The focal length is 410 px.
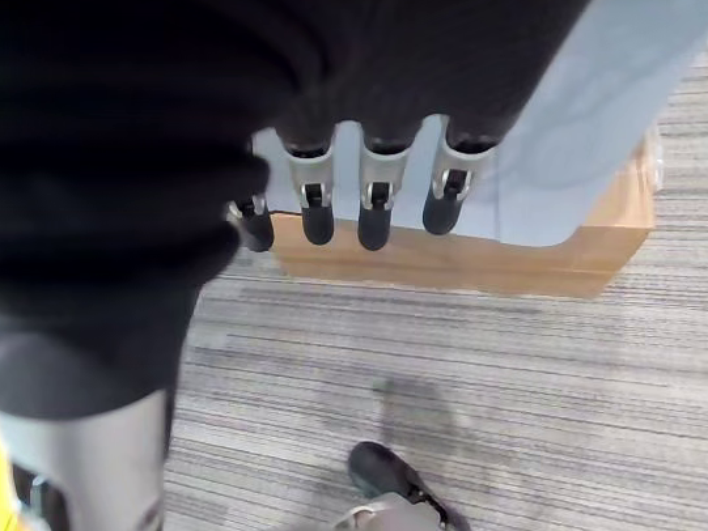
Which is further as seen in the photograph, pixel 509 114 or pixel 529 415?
pixel 529 415

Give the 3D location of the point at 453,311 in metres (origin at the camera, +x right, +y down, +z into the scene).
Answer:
(0.147, 0.072, 0.638)

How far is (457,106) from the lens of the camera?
91 mm

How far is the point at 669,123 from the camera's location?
0.727m

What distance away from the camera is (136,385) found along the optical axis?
0.188 ft

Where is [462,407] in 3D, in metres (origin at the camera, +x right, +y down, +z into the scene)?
(0.148, 0.196, 0.573)

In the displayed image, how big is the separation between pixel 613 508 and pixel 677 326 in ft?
0.808

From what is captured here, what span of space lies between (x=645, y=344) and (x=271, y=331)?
52.3 cm

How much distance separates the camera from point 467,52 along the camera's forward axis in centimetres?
7.7

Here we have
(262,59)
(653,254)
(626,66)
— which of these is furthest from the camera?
(653,254)

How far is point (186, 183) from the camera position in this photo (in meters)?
0.054

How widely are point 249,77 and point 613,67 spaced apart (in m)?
0.253

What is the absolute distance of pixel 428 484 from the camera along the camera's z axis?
20.98 inches

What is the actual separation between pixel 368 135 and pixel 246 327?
627mm

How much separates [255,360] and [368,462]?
239 millimetres

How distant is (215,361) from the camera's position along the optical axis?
66.6cm

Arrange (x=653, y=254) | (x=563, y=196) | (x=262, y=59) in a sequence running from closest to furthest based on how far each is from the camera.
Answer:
(x=262, y=59) → (x=563, y=196) → (x=653, y=254)

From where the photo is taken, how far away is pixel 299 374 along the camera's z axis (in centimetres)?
63.2

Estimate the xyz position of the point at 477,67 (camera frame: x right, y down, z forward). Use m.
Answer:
(0.021, -0.035, 0.080)

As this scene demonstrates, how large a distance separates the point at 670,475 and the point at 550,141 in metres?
0.452

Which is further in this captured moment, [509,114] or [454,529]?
[454,529]

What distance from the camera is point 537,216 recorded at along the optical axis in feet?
1.257

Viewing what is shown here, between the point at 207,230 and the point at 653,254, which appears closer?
the point at 207,230
